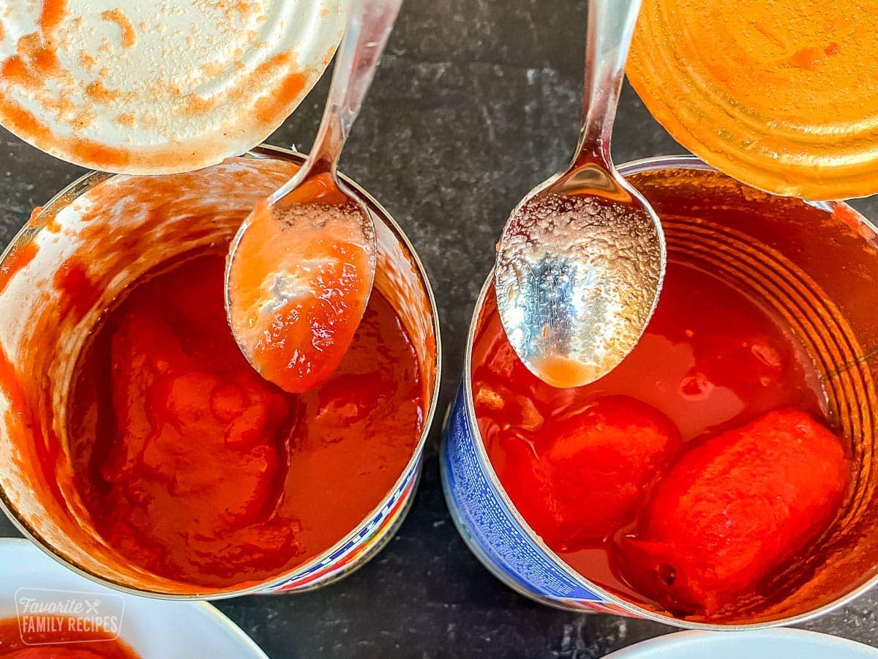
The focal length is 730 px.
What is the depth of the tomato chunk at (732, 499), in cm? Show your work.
Opposite edges: (631, 586), (830, 430)
True span: about 5.9 cm
Span in the image = sqrt((830 - 631)^2 + (586 - 430)^2) = 253 px
Distance = focal length * true span / span in the image = 730 * 5.9 / 253 = 17.0 cm
